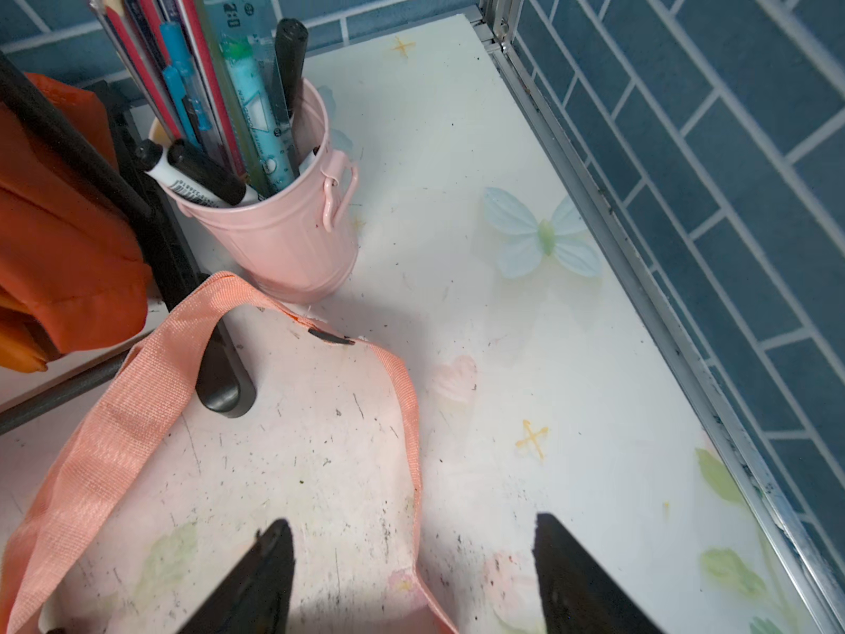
Operator: Tell me the sideways offset of the pink strap at (109, 447) relative to the end effector. No need to be exact.
Robot: 169 millimetres to the left
Operator: how should the end effector move to reach the pen cup, relative to itself
No need to be exact.
Robot: 69 millimetres to the left, 40 millimetres up, 144 millimetres forward
Operator: Would the hand remain short of the pink strap at (109, 447) following a 69 millimetres forward move along its axis? True or false?
Robot: true
